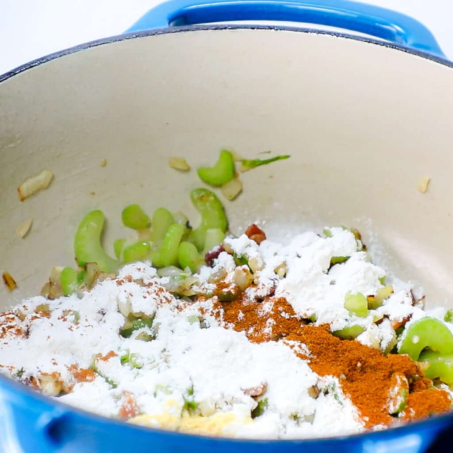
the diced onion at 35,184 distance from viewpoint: 36.3 centimeters
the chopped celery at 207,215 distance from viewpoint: 38.9 centimeters
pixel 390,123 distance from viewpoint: 37.0 centimeters
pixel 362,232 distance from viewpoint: 38.6 centimeters
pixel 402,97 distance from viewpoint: 36.2 centimeters
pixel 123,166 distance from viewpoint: 38.5 centimeters
